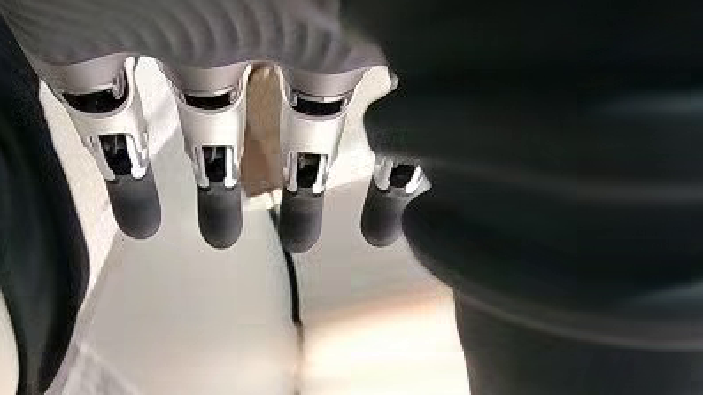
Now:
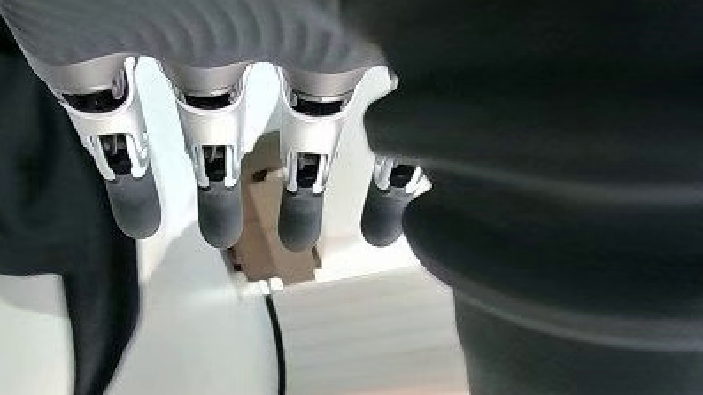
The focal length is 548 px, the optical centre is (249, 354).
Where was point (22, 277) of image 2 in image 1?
out of view
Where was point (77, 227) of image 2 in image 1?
out of view
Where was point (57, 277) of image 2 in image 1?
out of view
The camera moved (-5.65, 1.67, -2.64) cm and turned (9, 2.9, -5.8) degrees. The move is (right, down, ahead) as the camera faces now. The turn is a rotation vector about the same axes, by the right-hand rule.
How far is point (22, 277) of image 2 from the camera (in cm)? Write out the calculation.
Same point in image 1: out of view, so can't triangulate
Estimated depth ≈ 35.5 cm
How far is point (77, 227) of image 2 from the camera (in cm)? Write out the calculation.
Same point in image 1: out of view, so can't triangulate
Estimated depth ≈ 37.9 cm
